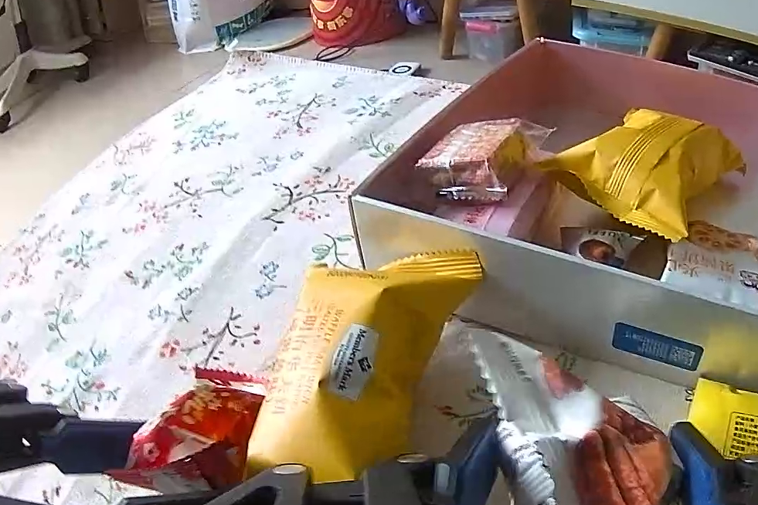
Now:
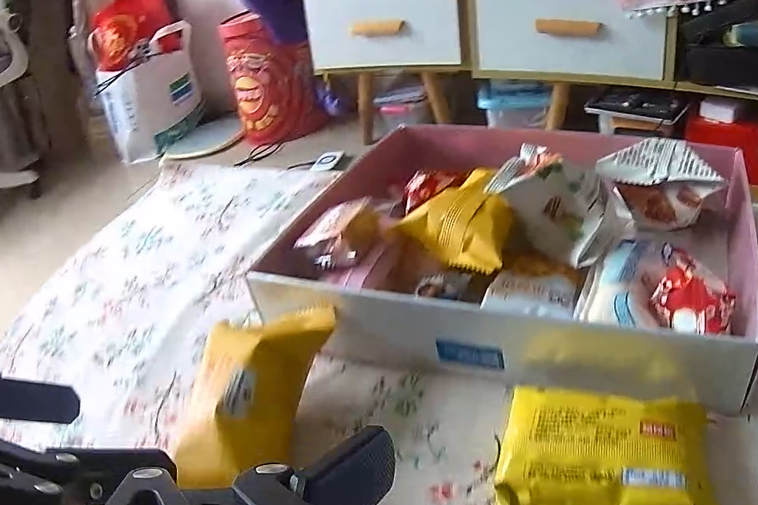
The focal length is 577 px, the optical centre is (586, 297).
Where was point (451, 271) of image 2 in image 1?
[619, 230]
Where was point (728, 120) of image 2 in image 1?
out of view
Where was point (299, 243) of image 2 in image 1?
[423, 164]
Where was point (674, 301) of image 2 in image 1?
out of view
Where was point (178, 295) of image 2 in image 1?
[241, 207]
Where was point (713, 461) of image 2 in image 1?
out of view
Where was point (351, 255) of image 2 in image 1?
[497, 190]
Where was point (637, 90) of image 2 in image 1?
[744, 46]
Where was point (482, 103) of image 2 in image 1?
[577, 32]
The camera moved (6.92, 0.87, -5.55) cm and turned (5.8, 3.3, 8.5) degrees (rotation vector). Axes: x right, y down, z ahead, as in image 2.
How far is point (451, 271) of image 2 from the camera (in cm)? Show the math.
In image 1: (619, 230)
Lens distortion: small
Corrected for the turn = (619, 230) rotated by (-5.8, -3.3, -8.5) degrees = (580, 287)
Disparity in x = 580 - 451 = 129 px
Pixels from centre = 580 - 586 = -6 px
Depth = (focal length * move right - pixels from centre * move ahead) / disparity = (577 * 6.92 - (-6) * (-5.55)) / 129 = (3992.84 - 33.3) / 129 = 3959.54 / 129 = 30.7 cm
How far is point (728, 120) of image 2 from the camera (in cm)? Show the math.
In image 1: out of view, so can't triangulate
Estimated depth ≈ 105.3 cm
